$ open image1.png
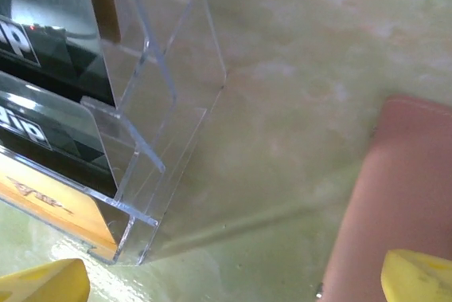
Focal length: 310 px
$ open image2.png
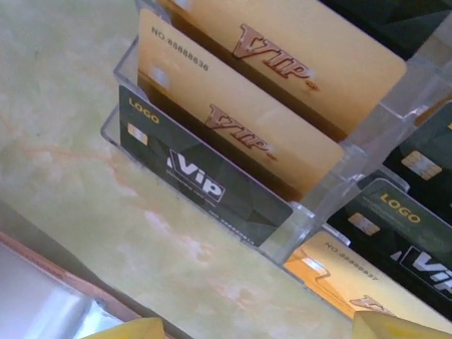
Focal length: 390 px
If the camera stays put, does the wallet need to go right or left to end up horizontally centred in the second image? right
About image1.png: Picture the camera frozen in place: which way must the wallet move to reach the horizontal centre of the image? left
